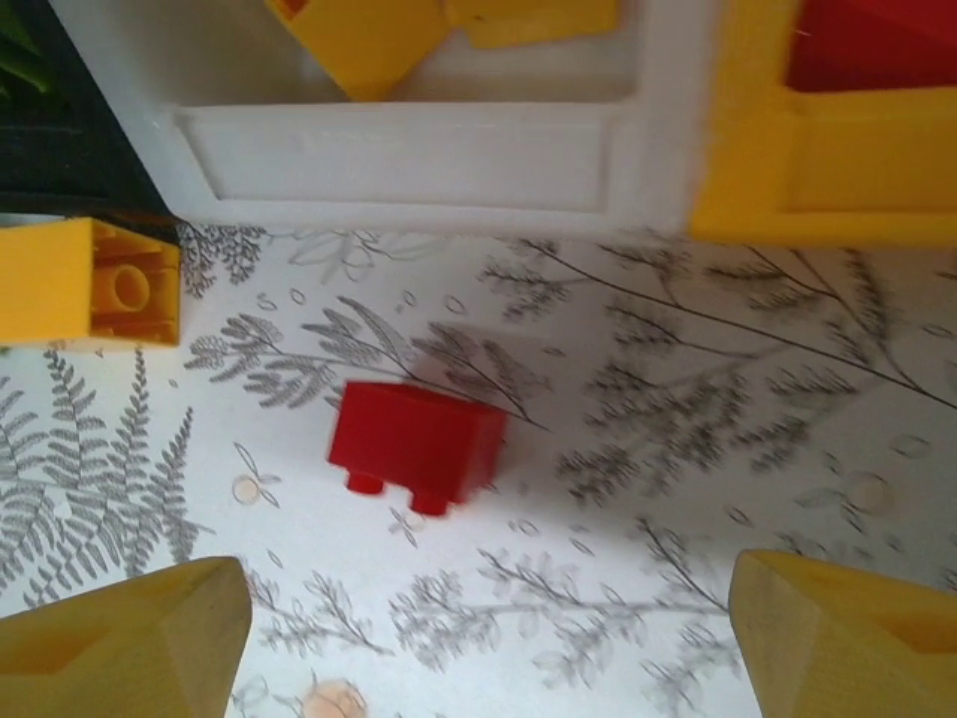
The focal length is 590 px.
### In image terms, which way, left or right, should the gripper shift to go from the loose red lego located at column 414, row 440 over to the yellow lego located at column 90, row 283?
left

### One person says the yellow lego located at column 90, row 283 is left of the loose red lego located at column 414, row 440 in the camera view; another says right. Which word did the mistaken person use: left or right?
right

